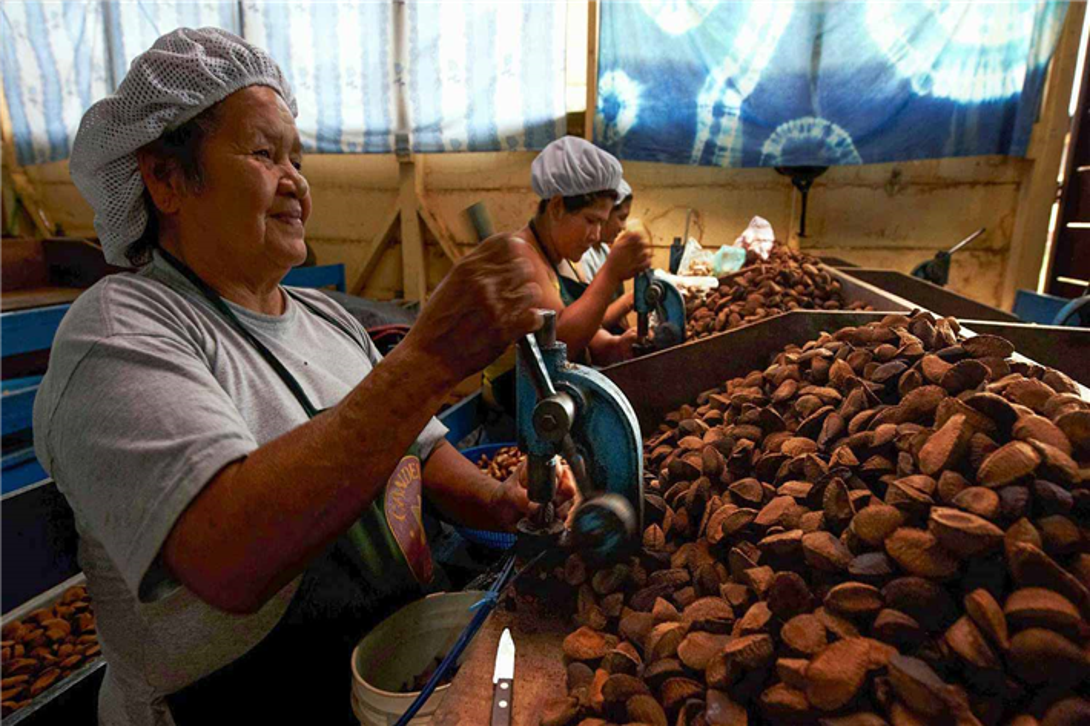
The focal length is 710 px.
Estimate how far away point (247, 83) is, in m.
0.822
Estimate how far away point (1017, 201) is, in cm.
244.5
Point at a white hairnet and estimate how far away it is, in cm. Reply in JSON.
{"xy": [152, 114], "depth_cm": 77.9}
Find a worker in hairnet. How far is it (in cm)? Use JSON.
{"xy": [562, 247], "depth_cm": 170.2}
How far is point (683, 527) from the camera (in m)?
0.767
